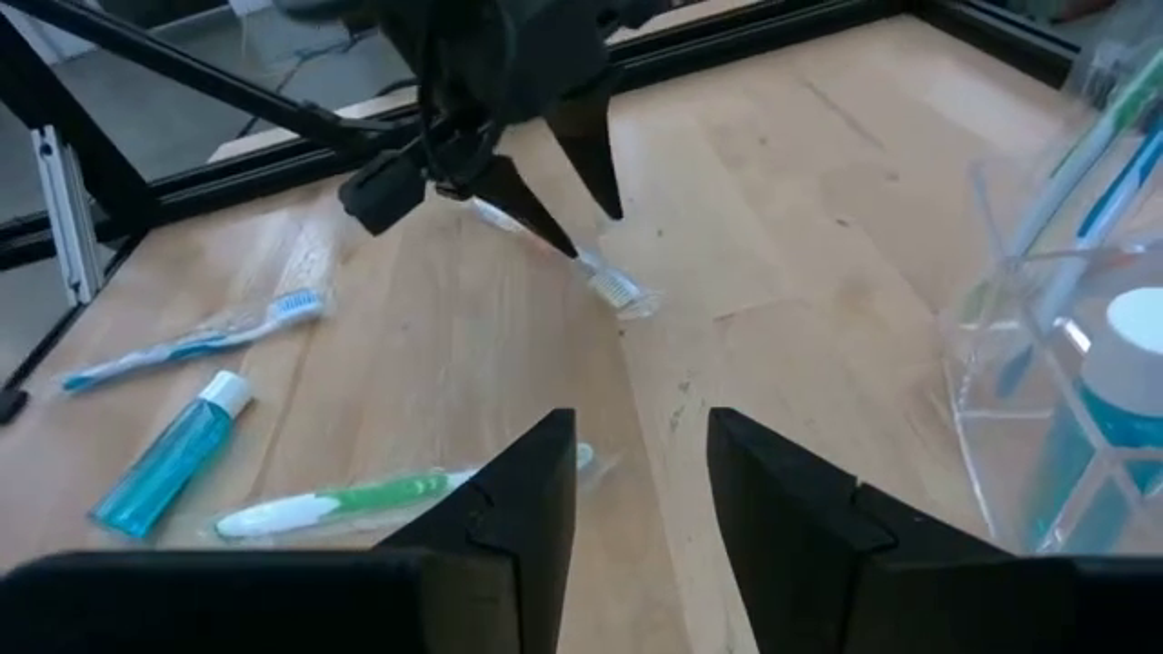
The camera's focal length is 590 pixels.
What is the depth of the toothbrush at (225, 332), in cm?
39.0
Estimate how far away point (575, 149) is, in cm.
30.5
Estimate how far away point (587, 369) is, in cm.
28.9
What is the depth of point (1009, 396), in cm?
22.4
